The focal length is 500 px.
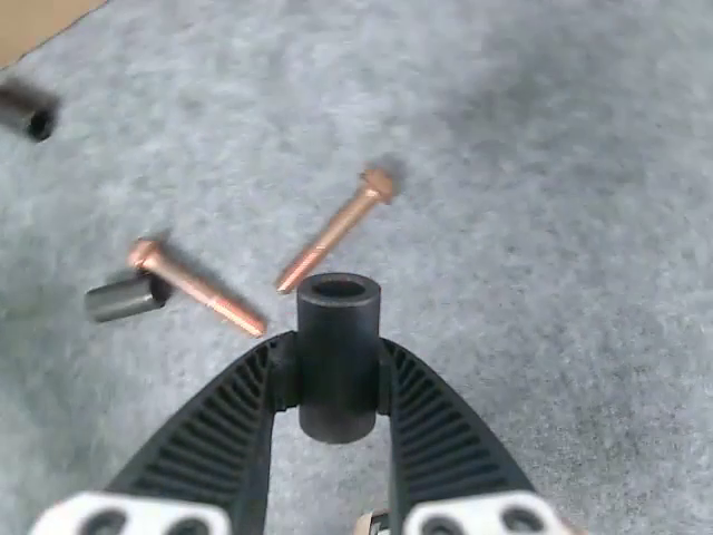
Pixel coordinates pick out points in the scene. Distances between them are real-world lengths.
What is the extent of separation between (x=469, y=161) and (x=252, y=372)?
0.536 ft

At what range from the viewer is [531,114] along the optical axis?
22.9cm

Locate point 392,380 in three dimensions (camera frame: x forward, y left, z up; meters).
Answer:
(0.109, -0.005, -0.024)

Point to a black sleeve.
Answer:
[338,324]

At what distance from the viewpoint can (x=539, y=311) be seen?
23.7 centimetres

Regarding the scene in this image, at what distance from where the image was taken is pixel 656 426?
0.773ft

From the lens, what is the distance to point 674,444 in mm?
235

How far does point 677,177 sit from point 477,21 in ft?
0.372

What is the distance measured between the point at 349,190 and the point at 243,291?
2.90 inches

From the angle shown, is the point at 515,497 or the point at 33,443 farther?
the point at 33,443

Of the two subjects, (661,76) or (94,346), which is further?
(94,346)

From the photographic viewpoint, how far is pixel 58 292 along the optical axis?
0.863 feet

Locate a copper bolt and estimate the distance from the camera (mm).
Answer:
(335, 227), 238 mm

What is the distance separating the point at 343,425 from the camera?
0.376ft

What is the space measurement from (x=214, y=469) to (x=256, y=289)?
0.178m

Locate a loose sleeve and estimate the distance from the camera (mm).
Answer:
[125,299], 242 mm

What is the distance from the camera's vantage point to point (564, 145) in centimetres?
22.8

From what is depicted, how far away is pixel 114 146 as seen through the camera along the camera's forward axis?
252 mm

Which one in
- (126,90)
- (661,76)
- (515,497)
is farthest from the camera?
(126,90)

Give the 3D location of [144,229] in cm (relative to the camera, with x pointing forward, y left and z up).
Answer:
(25.5, 11.3, 2.0)
